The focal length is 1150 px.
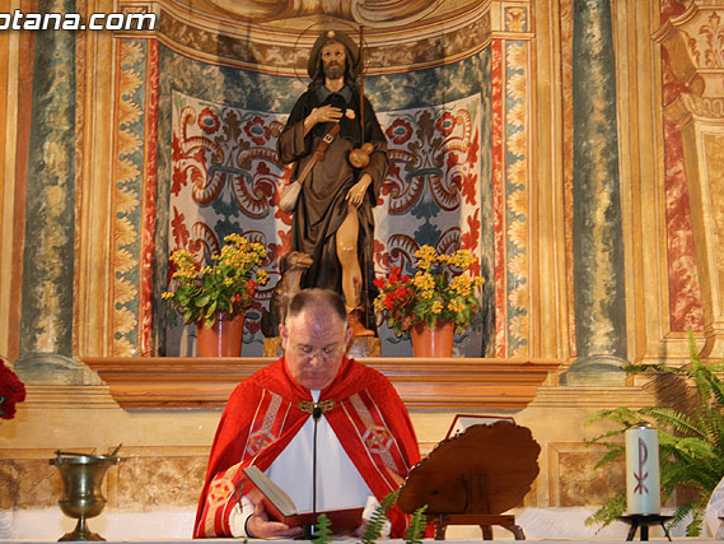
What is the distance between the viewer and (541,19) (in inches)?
300

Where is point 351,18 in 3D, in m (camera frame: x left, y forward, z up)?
(0.08, 8.52, 1.87)

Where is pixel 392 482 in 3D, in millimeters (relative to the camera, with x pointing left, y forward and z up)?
(-126, 4765, -867)

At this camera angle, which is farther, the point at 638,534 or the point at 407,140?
the point at 407,140

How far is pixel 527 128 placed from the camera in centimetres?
748

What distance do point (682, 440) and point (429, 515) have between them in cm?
275

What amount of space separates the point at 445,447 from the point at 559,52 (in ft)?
15.3

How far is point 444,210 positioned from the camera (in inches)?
325

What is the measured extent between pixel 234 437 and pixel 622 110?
12.6ft

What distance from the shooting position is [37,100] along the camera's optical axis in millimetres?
7342

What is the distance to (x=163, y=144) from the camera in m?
7.67

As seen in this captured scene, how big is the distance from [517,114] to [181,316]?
102 inches

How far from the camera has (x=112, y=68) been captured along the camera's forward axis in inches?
292

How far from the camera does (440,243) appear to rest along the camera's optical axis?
26.9ft

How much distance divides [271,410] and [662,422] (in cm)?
272

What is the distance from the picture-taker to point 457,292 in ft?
23.6

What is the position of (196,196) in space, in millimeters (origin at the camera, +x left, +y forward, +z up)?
(1154, 8059, 524)

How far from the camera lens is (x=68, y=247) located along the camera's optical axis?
718cm

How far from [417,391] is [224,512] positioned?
2.69m
